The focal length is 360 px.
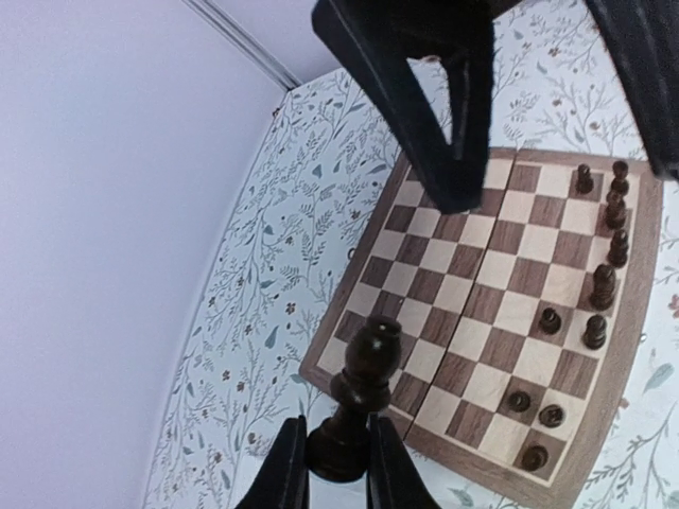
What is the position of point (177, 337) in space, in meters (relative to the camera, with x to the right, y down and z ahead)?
(-0.283, 0.157, 0.591)

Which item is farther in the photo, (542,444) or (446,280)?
(446,280)

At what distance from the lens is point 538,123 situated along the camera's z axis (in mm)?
336

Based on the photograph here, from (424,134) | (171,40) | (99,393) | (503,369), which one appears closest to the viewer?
(424,134)

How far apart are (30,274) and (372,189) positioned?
0.516m

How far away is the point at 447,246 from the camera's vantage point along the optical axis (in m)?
0.319

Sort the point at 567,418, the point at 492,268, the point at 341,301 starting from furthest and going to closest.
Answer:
the point at 341,301 → the point at 492,268 → the point at 567,418

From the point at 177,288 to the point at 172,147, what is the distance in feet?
0.842

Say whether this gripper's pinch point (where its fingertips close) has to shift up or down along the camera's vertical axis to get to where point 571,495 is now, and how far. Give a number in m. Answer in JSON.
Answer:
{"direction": "down", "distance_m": 0.112}

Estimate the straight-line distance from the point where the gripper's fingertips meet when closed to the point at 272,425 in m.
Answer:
0.334

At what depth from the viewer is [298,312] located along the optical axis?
17.16 inches

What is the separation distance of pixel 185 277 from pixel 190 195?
150mm

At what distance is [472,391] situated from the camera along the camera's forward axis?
0.246 m

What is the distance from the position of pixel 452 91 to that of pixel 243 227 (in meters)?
0.533

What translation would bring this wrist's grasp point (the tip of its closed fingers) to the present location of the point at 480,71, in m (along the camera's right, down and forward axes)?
(0.051, -0.115, 0.018)

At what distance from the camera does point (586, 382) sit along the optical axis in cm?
19.7

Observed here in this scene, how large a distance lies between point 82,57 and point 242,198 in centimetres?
40.5

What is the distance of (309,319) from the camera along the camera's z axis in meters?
0.419

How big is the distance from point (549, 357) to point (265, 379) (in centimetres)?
32.2

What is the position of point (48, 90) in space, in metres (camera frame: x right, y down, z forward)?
(-0.464, -0.256, 0.415)

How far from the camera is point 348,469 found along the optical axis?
3.00 inches

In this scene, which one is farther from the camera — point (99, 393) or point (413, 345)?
point (99, 393)

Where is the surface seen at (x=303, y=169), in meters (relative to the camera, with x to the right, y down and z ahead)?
(-0.052, -0.130, 0.573)

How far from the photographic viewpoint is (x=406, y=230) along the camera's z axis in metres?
0.357

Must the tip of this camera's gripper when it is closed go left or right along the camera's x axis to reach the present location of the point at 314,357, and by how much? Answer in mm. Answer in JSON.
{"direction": "left", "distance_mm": 23}

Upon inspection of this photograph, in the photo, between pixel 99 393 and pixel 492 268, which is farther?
pixel 99 393

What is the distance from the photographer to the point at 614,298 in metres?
0.207
